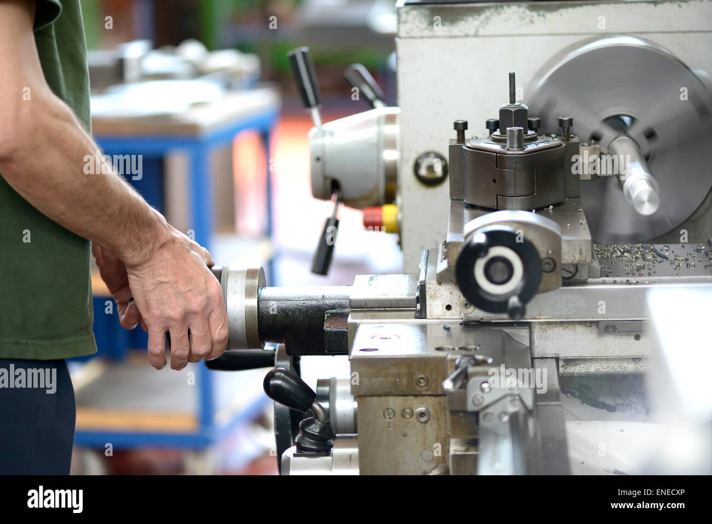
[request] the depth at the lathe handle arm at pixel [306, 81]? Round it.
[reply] 6 ft.
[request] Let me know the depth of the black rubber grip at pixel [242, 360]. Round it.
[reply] 5 ft.
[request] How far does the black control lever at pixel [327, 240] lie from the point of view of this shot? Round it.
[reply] 6 ft.
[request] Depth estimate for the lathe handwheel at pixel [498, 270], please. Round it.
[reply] 4 ft.
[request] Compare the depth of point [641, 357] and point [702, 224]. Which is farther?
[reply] Point [702, 224].
